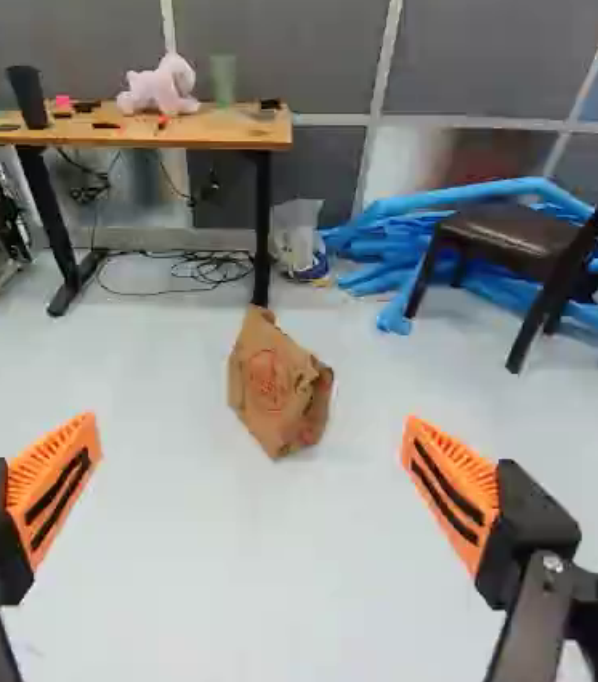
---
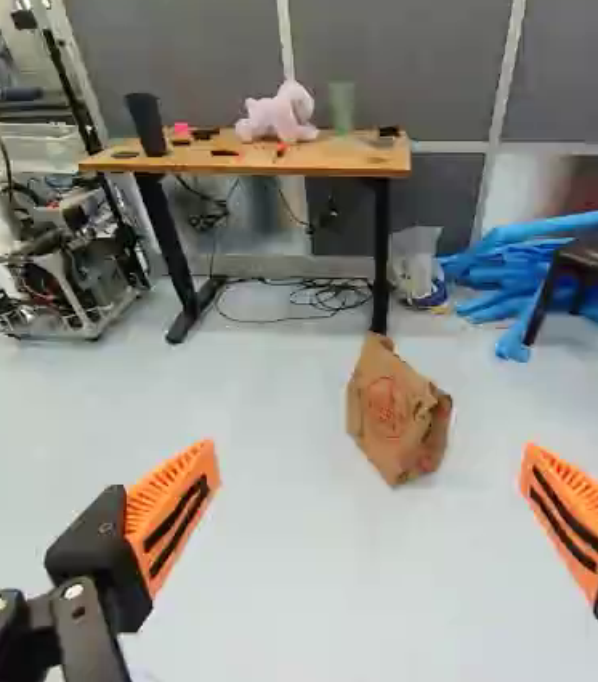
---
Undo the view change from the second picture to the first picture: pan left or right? left
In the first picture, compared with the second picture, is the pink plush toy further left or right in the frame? left
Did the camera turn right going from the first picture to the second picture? no
